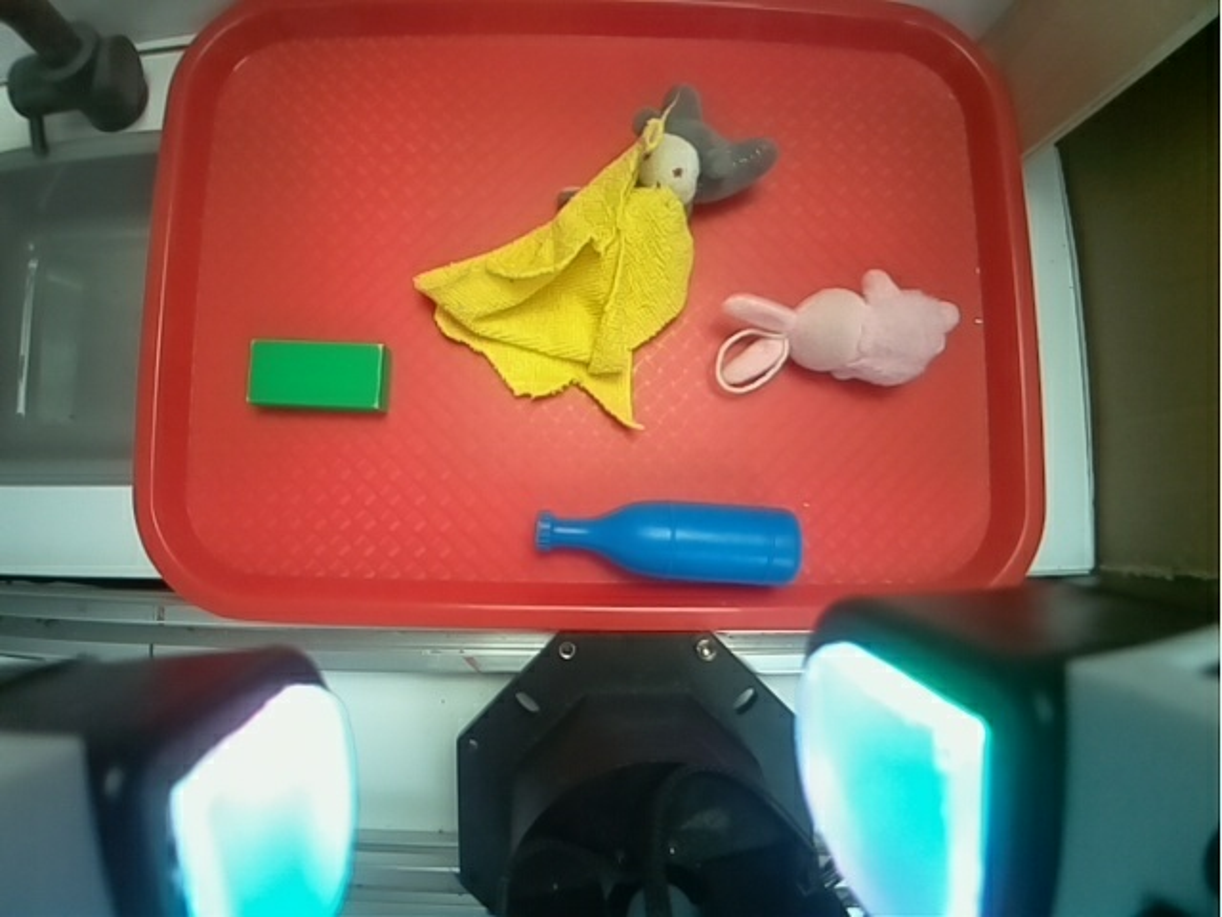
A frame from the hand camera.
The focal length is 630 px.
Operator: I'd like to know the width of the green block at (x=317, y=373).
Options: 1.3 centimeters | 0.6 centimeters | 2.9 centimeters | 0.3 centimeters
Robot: 2.9 centimeters
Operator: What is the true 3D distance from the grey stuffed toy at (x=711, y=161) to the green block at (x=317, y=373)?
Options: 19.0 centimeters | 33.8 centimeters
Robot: 19.0 centimeters
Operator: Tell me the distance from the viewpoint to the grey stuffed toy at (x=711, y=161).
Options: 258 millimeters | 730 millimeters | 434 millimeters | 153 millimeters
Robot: 258 millimeters
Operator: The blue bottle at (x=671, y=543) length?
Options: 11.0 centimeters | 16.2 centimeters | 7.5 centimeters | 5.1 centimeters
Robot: 11.0 centimeters
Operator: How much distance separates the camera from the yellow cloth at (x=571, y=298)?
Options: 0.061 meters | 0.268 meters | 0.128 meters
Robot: 0.268 meters
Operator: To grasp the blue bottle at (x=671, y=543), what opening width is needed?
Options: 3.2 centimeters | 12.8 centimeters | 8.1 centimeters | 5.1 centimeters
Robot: 3.2 centimeters
